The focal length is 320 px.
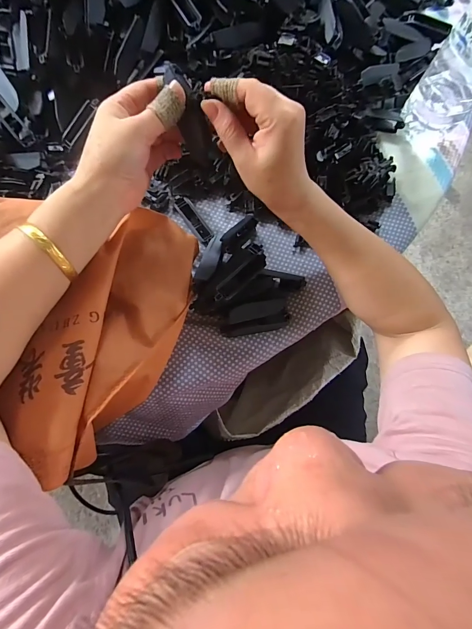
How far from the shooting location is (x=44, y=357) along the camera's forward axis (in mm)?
267

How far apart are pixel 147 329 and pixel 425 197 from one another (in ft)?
1.213

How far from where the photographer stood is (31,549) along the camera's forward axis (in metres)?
0.184

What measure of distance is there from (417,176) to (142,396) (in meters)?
0.418

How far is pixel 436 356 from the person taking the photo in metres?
0.310

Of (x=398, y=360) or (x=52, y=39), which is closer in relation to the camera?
(x=398, y=360)

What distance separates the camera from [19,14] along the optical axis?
36.6 cm

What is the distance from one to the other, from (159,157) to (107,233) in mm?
95

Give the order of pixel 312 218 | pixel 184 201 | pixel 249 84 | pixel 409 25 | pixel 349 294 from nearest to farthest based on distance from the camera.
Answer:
1. pixel 249 84
2. pixel 312 218
3. pixel 349 294
4. pixel 184 201
5. pixel 409 25

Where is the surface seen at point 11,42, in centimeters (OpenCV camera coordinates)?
(-26.0, -31.6, 37.2)

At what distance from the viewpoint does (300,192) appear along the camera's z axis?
278 millimetres

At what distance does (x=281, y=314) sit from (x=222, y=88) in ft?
0.699

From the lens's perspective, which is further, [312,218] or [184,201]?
[184,201]

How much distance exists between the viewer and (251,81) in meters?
0.246

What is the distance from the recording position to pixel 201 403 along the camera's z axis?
37.6 centimetres

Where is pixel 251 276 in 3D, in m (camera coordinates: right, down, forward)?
(0.016, -0.039, 0.324)

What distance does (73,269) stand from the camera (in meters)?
0.258

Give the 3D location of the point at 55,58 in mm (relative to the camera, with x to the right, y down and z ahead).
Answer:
(-206, -292, 365)

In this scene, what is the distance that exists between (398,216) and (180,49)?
1.096 ft

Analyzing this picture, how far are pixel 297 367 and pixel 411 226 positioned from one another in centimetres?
33.3

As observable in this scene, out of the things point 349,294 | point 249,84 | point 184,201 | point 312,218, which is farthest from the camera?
point 184,201

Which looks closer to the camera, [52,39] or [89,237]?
[89,237]

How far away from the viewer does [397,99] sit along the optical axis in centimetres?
42.0
